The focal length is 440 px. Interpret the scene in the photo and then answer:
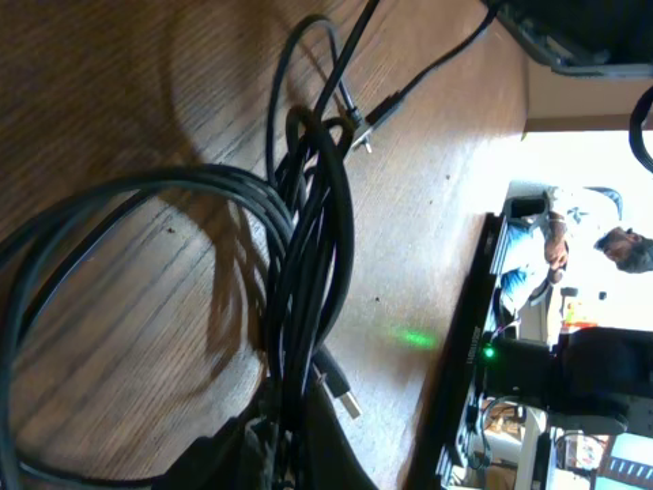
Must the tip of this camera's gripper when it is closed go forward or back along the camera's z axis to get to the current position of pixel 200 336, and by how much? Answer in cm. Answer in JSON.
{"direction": "forward", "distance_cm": 6.6}

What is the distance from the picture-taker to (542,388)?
42.5cm

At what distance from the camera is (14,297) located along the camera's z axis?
10.5 cm

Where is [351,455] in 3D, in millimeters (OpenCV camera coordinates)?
(4, 31, 64)

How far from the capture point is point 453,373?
44.5cm

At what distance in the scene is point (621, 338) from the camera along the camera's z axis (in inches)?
15.80

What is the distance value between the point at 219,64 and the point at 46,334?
0.107 metres

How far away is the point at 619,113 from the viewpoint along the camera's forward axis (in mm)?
764

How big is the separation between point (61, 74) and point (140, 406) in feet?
0.336

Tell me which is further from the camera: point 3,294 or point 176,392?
point 176,392

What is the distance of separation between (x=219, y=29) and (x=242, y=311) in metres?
0.108

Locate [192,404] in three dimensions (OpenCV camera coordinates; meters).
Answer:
(-0.050, 0.059, 0.160)

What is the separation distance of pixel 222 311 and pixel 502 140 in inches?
22.20

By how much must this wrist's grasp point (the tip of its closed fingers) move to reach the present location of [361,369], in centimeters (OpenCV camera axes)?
(2.8, 4.5, 18.8)

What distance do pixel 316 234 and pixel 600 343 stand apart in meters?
0.400

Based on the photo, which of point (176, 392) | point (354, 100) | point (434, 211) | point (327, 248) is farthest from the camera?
point (434, 211)

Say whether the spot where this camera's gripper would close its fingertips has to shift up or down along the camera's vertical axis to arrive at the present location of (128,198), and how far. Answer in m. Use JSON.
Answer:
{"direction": "up", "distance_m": 0.048}

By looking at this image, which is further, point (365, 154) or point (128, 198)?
point (365, 154)

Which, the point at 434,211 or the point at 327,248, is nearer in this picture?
the point at 327,248

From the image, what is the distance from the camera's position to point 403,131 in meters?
0.314

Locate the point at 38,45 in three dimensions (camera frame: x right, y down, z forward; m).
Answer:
(-0.073, -0.050, 0.106)

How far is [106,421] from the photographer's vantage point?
130mm

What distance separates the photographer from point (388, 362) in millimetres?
321

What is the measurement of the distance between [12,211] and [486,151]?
523 millimetres

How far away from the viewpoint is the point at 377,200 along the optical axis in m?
0.285

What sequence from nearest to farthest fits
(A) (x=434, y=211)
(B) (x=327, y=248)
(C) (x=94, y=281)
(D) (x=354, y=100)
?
(B) (x=327, y=248)
(C) (x=94, y=281)
(D) (x=354, y=100)
(A) (x=434, y=211)

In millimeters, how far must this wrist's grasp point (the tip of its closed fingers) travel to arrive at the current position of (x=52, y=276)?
74
